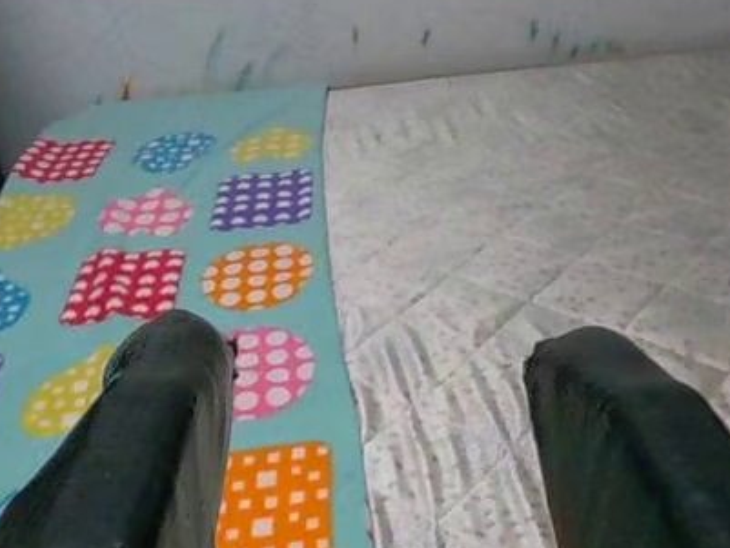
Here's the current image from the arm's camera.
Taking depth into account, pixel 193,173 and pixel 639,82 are 69.9cm apart.
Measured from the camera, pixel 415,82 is 126.5cm away.
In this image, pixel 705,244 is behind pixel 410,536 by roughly 28.2cm.
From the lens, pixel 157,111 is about 120.6cm away.
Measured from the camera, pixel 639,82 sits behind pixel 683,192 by 28.8cm.
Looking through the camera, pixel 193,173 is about 102.5cm away.
